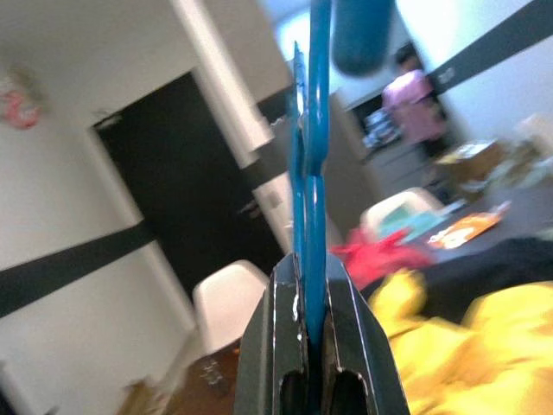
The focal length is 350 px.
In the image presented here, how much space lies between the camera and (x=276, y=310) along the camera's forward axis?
76mm

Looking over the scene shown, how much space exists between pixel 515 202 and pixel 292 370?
1.025m

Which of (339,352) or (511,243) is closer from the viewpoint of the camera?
(339,352)

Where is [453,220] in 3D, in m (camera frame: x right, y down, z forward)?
(0.493, 0.039, 0.970)

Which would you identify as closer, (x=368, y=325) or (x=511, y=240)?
(x=368, y=325)

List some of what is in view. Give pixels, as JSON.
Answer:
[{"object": "black doorway", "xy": [173, 181]}, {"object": "yellow garment", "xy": [467, 337]}, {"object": "blue hanger", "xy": [313, 173]}, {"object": "white chair", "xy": [229, 298]}]

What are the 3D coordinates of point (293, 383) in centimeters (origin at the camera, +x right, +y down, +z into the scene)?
(0.3, 3.3, 6.5)

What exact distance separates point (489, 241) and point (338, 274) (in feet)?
2.637

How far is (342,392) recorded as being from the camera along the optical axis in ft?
0.212

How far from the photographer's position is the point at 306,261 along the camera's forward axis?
0.258 feet

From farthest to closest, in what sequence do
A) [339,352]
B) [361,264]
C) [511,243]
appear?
[361,264] > [511,243] > [339,352]

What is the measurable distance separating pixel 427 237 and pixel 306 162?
95.2cm

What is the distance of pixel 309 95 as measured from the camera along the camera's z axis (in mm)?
75

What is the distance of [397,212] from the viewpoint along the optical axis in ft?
4.285

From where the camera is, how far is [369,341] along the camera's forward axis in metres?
0.071

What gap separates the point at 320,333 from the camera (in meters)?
0.075

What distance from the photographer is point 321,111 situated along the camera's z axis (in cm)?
7.4

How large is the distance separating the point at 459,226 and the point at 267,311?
3.133ft
